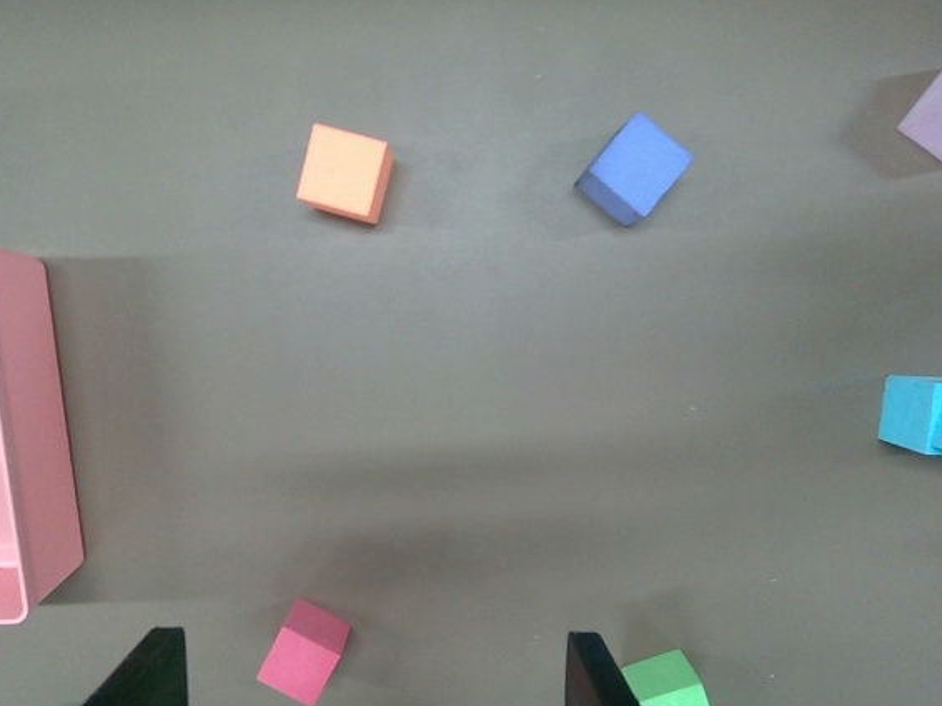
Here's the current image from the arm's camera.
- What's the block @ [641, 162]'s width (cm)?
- 7.4 cm
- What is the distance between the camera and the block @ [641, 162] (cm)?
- 49.7 cm
